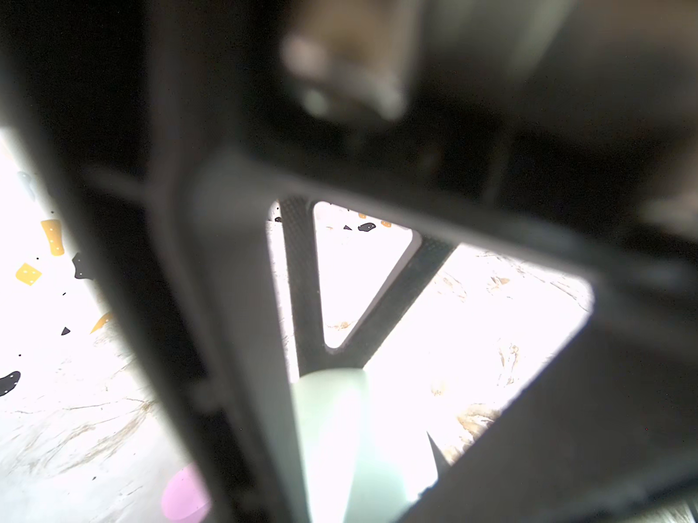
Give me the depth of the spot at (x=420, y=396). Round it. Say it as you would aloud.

Thirty-two centimetres.

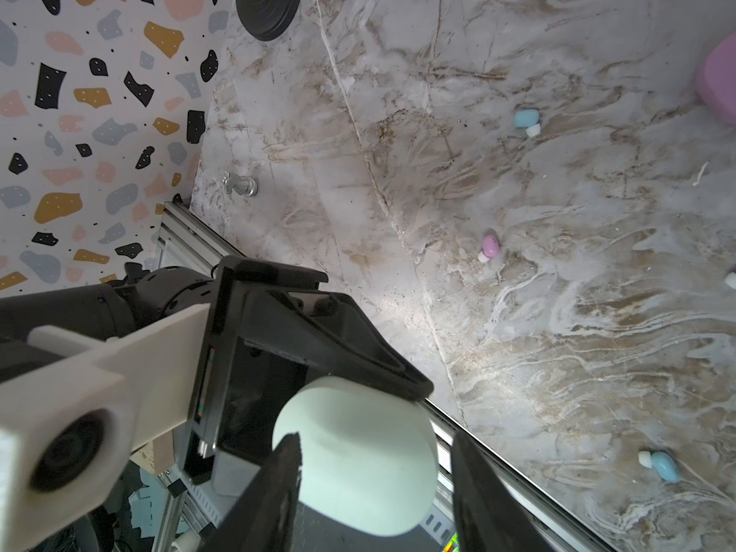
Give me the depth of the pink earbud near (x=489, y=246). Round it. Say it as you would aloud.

Thirty-one centimetres.

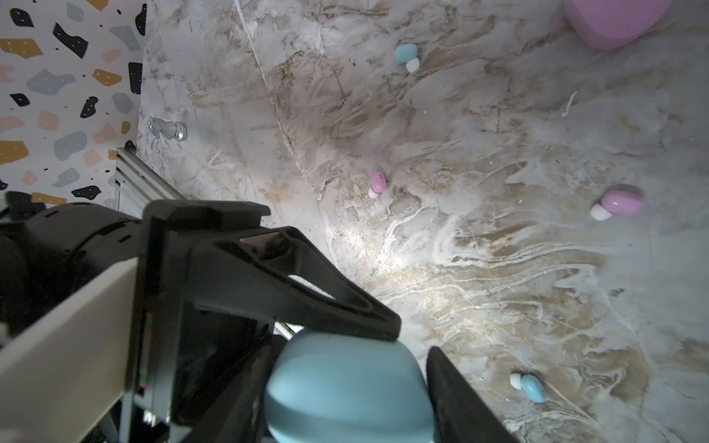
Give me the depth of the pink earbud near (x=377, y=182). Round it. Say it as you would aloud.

Twenty-six centimetres.

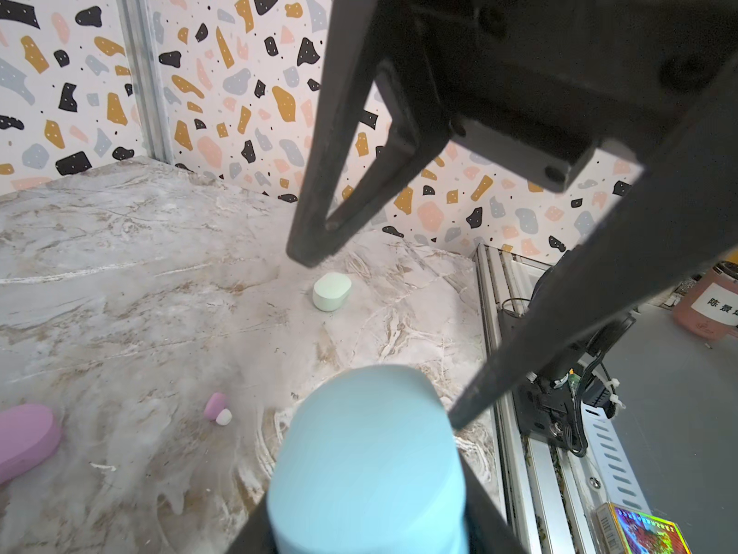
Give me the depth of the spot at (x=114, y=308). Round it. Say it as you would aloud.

Thirty-four centimetres.

